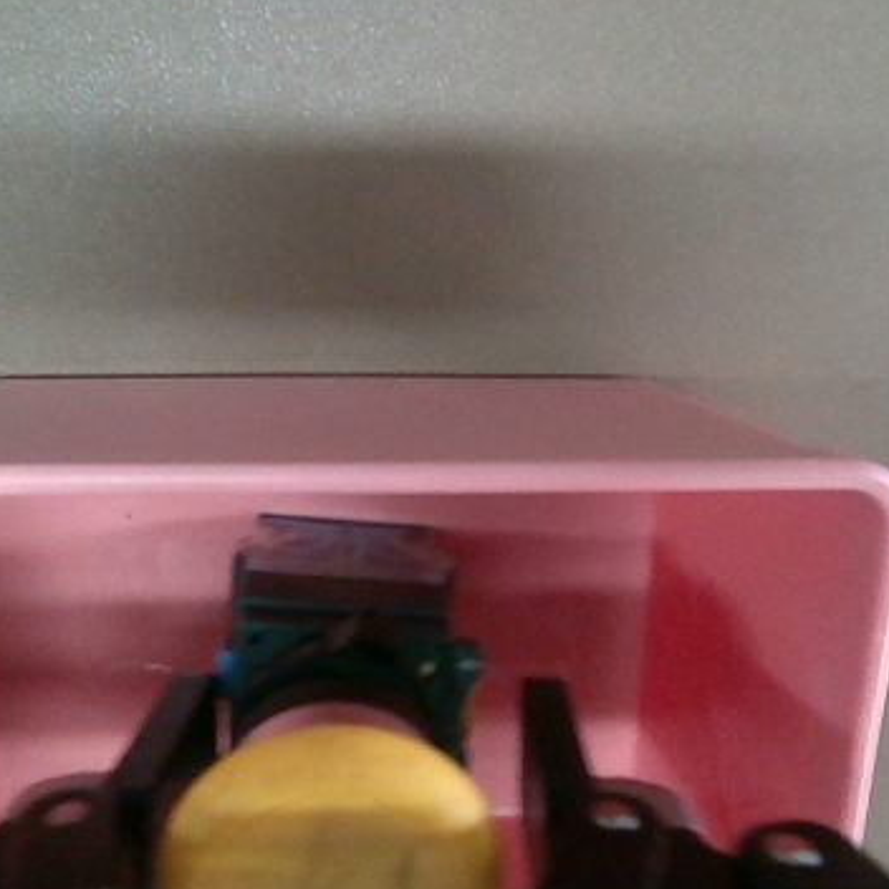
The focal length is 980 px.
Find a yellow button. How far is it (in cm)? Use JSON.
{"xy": [329, 852], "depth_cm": 10.8}
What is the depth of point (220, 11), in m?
0.16
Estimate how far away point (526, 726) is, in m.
0.14
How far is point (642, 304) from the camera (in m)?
0.18
